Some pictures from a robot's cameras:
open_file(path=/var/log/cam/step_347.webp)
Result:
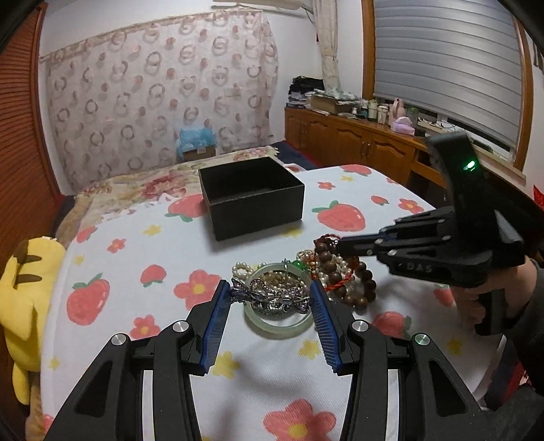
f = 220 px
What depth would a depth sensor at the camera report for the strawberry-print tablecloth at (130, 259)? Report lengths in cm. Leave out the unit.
24.9

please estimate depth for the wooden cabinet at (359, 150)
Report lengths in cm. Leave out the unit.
148.2

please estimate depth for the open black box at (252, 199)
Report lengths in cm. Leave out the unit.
26.3

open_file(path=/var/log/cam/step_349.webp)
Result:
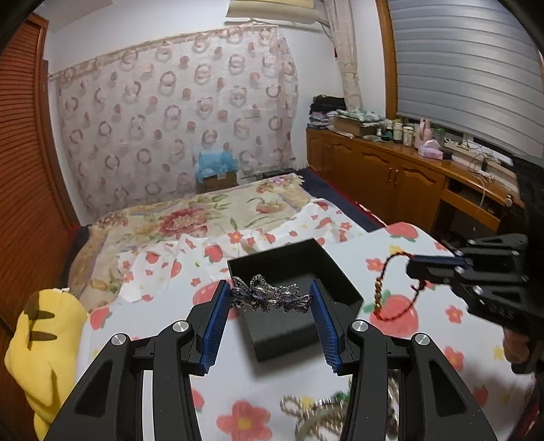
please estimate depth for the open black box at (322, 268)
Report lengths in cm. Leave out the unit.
28.9

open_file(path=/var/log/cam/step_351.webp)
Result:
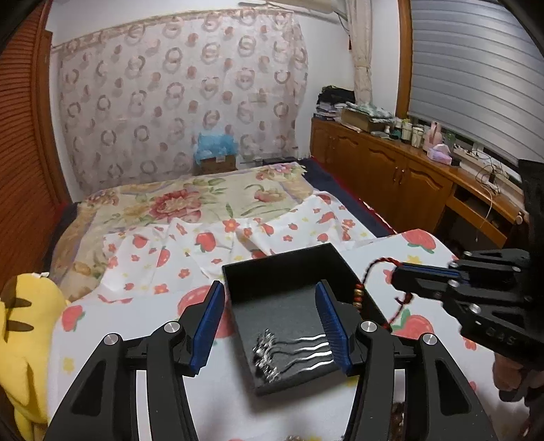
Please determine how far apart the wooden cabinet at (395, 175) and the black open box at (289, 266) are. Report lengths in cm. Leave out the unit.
138.0

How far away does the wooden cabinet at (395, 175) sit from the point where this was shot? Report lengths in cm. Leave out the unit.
128.9

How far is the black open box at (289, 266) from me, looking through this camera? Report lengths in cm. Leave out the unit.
24.0

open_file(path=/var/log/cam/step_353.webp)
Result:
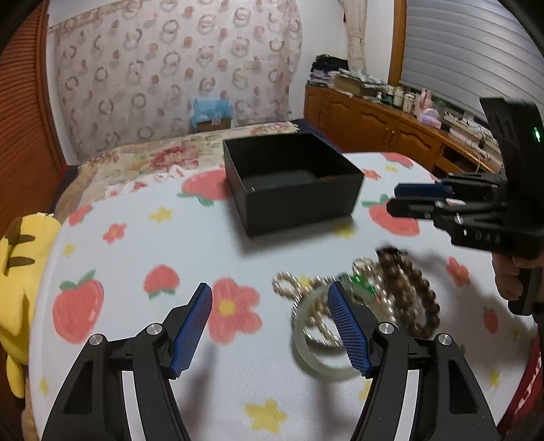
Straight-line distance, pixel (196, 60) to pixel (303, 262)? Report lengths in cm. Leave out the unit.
202.4

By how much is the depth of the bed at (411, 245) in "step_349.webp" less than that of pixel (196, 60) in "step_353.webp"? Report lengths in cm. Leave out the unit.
107.4

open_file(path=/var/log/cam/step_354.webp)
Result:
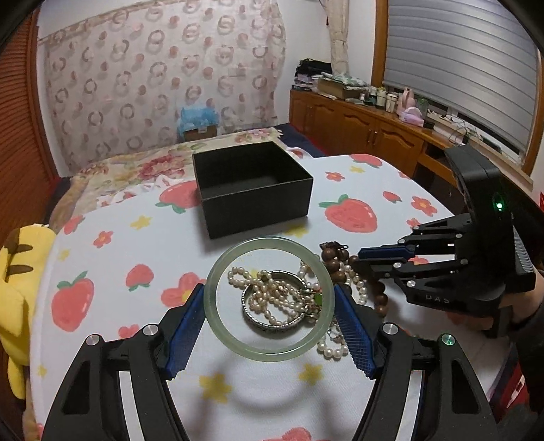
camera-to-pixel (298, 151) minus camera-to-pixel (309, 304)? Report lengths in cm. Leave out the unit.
87.3

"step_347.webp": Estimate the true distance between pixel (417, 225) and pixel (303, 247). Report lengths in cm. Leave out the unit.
14.1

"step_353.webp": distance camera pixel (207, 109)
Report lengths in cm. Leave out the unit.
171.6

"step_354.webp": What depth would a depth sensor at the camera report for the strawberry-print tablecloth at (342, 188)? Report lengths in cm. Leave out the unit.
33.6

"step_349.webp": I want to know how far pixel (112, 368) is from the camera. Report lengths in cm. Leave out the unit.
4.5

